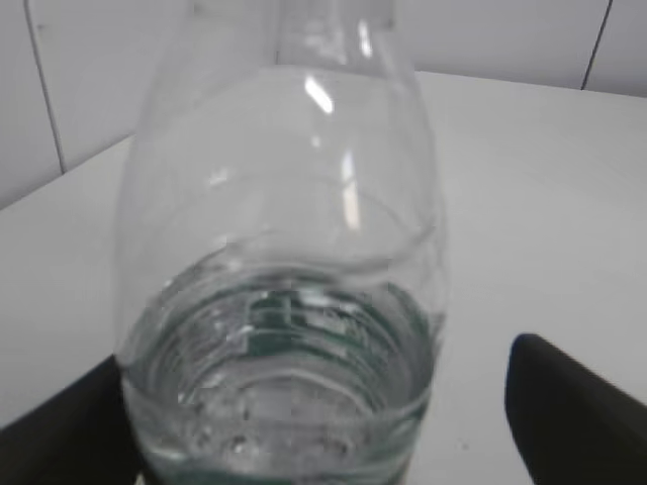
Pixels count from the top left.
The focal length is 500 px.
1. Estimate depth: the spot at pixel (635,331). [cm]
23.9 centimeters
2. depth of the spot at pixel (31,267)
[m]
0.260 meters
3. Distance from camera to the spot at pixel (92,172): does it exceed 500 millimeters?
no
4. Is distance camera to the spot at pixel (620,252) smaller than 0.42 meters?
yes
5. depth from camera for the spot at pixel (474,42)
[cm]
60.0 centimeters
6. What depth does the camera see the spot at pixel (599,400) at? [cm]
8.7 centimeters
